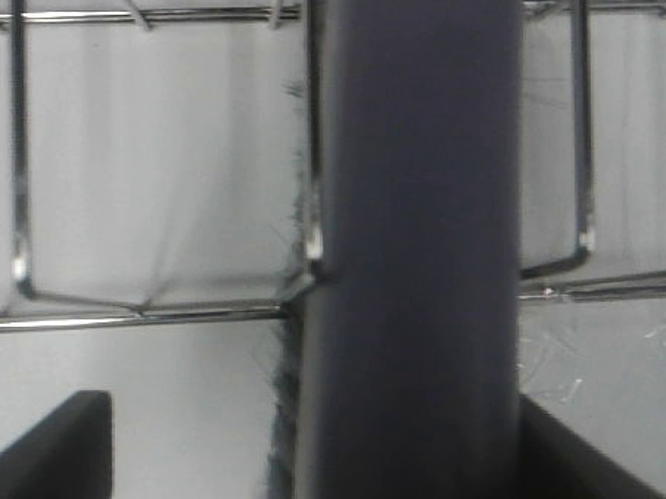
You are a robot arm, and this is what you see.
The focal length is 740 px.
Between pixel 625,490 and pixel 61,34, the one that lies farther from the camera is pixel 61,34.
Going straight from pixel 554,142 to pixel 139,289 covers 12.2cm.
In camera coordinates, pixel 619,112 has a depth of 21.2cm.
